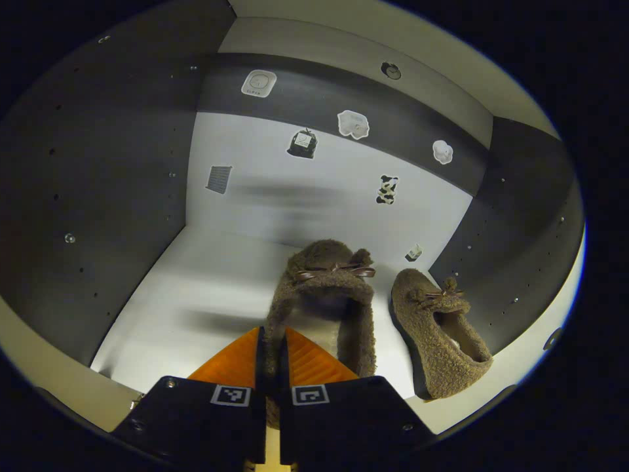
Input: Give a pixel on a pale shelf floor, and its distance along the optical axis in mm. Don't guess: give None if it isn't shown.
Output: column 194, row 294, 192 mm
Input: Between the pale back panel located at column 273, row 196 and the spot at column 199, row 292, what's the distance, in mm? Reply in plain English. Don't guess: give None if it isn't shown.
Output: The Euclidean distance from the pale back panel located at column 273, row 196 to the spot at column 199, row 292 measures 177 mm.
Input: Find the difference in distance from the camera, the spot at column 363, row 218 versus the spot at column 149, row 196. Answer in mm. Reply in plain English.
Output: Compared with the spot at column 149, row 196, the spot at column 363, row 218 is farther from the lens by 175 mm.
